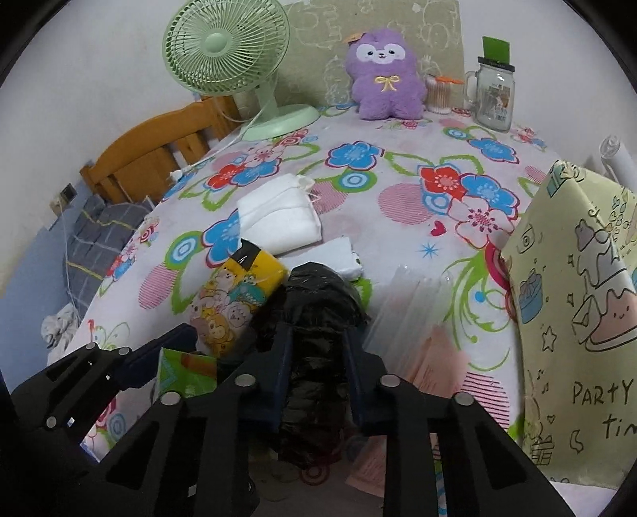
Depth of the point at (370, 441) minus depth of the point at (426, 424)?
by 5.3 cm

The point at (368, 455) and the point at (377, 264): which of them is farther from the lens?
That's the point at (377, 264).

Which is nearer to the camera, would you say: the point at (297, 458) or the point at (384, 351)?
The point at (297, 458), by the look of it.

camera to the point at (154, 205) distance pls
About 78.8 cm from the camera.

